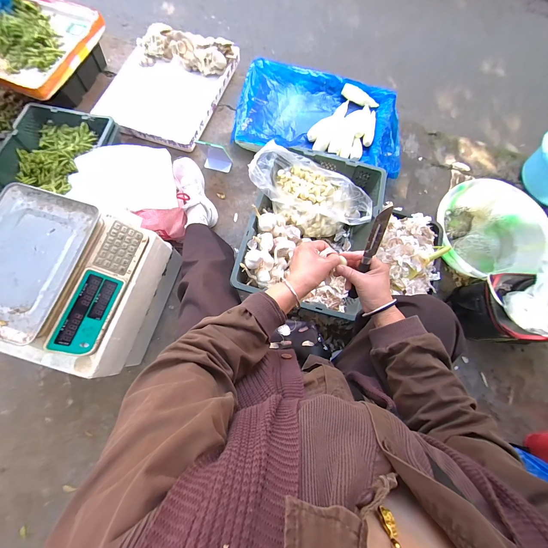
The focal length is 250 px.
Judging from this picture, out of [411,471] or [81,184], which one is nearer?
[411,471]

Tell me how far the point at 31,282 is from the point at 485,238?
143.5 centimetres

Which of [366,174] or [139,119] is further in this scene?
[139,119]

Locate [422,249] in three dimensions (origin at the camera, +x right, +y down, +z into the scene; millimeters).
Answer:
(480, -80, 823)

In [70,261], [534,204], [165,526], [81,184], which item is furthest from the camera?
[534,204]

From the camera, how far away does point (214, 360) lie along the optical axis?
32.1 cm

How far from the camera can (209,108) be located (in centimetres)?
111.5

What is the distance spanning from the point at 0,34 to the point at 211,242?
1241mm

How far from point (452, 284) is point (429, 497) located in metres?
0.999

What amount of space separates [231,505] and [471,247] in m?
1.168

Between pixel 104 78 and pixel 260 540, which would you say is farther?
pixel 104 78

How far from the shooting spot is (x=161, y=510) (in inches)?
5.65

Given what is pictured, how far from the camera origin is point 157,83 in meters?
1.173

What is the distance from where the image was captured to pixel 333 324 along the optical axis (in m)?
0.900

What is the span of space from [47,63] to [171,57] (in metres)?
0.486

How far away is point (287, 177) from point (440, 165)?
792mm

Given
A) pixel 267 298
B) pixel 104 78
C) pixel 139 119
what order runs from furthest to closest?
pixel 104 78
pixel 139 119
pixel 267 298

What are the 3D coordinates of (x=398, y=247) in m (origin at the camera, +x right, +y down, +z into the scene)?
(0.388, -0.082, 0.794)

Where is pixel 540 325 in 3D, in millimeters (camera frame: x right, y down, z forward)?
(777, 151, 741)

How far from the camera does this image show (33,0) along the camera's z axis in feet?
3.539

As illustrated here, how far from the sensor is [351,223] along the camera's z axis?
71.2 centimetres

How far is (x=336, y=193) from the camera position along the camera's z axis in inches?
29.76

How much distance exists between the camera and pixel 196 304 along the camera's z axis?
2.000 ft
